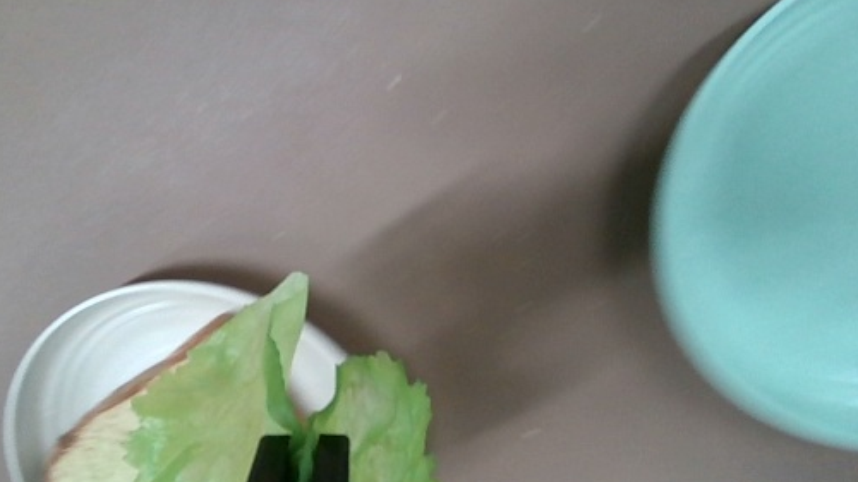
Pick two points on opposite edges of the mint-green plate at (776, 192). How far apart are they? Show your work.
True size ≈ 16.1 cm
Edges: (773, 7), (773, 424)
Size in the image = 424 - 7 = 417 px
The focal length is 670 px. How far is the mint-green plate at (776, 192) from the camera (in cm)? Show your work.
Depth = focal length * true size / size in the image = 670 * 16.1 / 417 = 25.9 cm
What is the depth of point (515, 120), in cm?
27.5
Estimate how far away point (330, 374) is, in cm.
30.7
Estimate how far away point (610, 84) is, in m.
0.26
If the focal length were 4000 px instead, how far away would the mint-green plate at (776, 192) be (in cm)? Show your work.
Depth = focal length * true size / size in the image = 4000 * 16.1 / 417 = 154.4 cm
